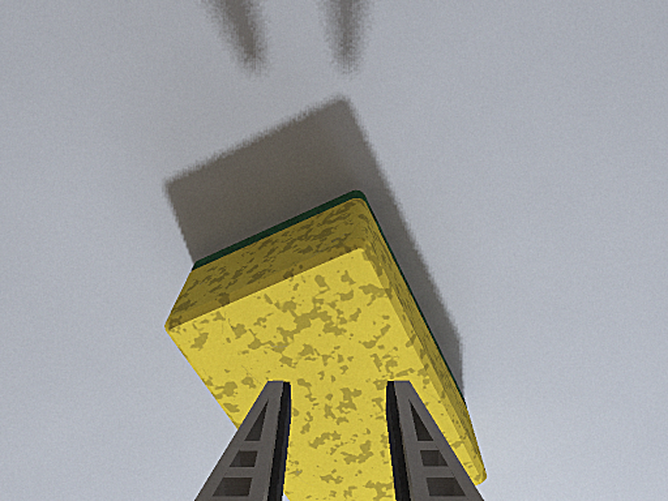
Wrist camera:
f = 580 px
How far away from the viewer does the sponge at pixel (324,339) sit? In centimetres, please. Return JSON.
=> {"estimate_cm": 16.1}
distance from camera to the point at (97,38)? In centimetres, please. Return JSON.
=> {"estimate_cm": 16.4}
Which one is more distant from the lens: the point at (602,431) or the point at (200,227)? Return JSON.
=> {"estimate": "point at (602,431)"}
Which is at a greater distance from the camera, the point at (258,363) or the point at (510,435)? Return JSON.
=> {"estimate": "point at (510,435)"}
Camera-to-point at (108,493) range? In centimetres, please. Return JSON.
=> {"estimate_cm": 24.3}
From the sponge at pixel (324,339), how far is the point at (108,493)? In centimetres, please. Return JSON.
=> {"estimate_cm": 14.6}
